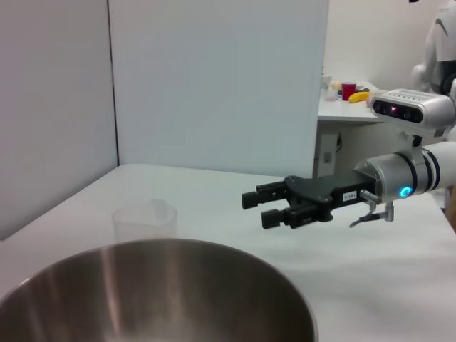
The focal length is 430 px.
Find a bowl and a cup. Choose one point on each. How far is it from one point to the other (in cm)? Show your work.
Bowl: pixel (157, 292), depth ≈ 39.0 cm
Cup: pixel (146, 220), depth ≈ 49.6 cm
Gap in the image plane ≈ 6.0 cm
Depth gap = 49.6 - 39.0 = 10.6 cm
Total distance = sqrt(gap in the image plane^2 + depth gap^2) = sqrt(6.0^2 + 10.6^2) = 12.2 cm
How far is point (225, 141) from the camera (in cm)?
85.1
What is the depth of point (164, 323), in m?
0.387
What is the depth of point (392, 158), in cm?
46.1
